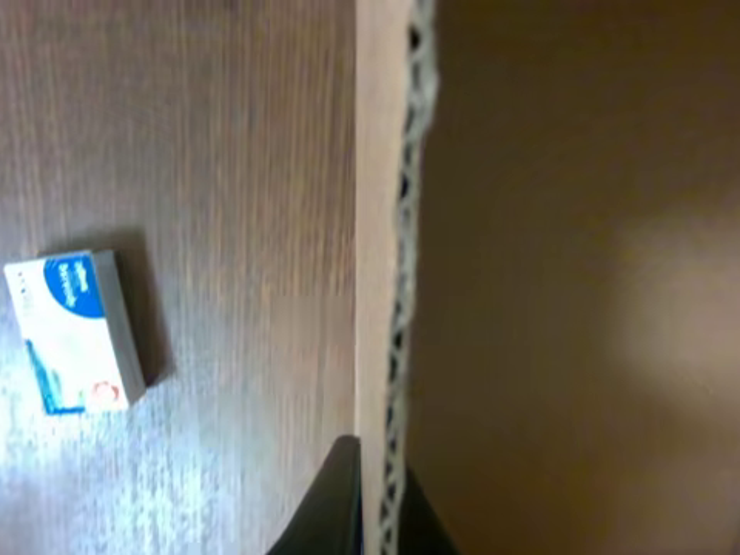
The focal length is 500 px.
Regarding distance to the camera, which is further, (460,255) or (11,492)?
(11,492)

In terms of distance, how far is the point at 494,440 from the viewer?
0.561 ft

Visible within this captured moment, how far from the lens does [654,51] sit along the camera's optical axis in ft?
0.472

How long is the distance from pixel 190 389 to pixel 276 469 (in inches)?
1.66

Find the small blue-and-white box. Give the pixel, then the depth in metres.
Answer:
[74,333], 0.156 metres

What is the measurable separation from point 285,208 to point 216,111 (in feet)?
0.121

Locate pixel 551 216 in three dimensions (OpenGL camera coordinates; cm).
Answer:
(5.6, 1.9, -15.5)

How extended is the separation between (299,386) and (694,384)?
131mm

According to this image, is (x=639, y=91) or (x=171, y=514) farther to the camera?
(x=171, y=514)

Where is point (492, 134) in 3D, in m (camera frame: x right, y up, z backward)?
(0.037, 0.043, -0.151)

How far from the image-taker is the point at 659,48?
5.66 inches

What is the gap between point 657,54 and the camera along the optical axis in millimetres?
144

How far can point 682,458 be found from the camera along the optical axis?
16.9 centimetres

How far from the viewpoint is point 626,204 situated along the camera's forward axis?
0.153 meters

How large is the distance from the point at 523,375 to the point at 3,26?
0.199 meters

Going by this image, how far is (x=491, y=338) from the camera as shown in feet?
0.537

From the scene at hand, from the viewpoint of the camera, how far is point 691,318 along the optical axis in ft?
0.520
